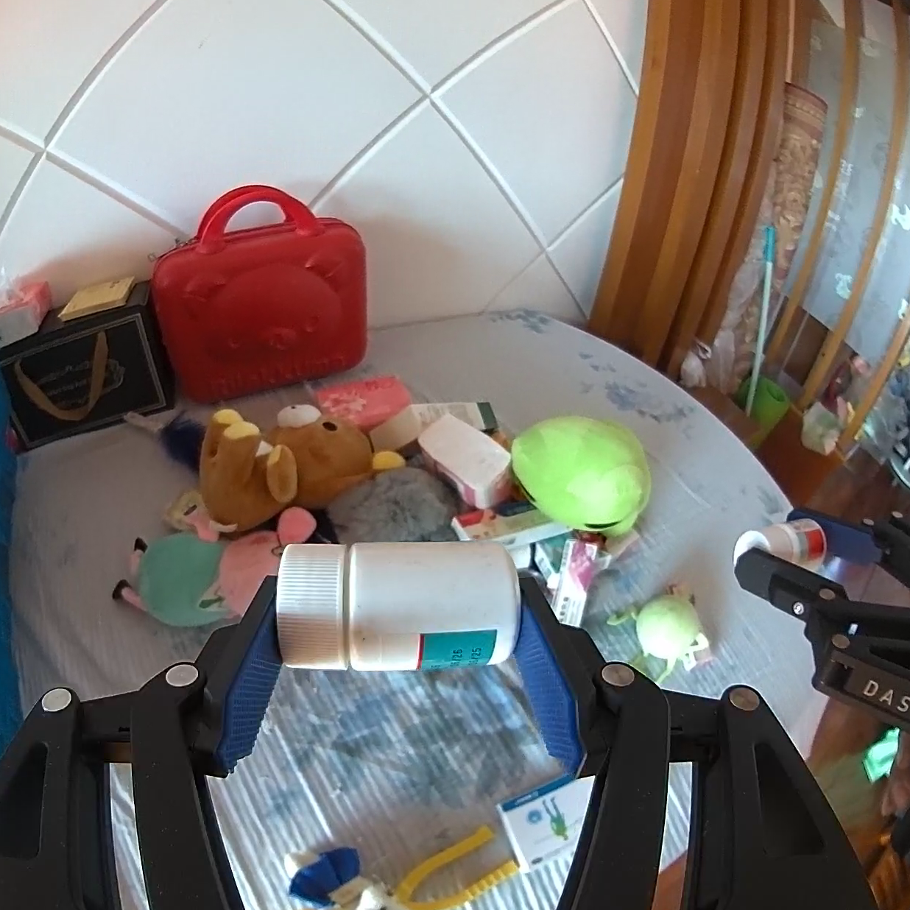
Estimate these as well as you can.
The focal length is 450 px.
Suppose the white pill bottle at pixel (371, 607) gets the label 'larger item' and the small green monster toy at pixel (584, 470) gets 'smaller item'. Is that labeling mistaken?
yes
Suppose you tipped the photo onto its side so its top edge faced right. Which of the small green monster toy at pixel (584, 470) or the white pill bottle at pixel (371, 607) would sit nearer the left edge?
the white pill bottle
Taking the top-left corner as the origin, which would have the maximum y pixel coordinate, the white pill bottle at pixel (371, 607) or the small green monster toy at pixel (584, 470)?
the white pill bottle
Exchanging the grey fluffy toy at pixel (408, 503) with the small green monster toy at pixel (584, 470), does the small green monster toy at pixel (584, 470) travel toward the image's right or left side?
left
Which one would leave less free room on a small plate if set down on it, the small green monster toy at pixel (584, 470) or the white pill bottle at pixel (371, 607)?
the small green monster toy
Which side of the frame, left or right, would you cut away to lose the grey fluffy toy at pixel (408, 503) while keeping the small green monster toy at pixel (584, 470)?
left
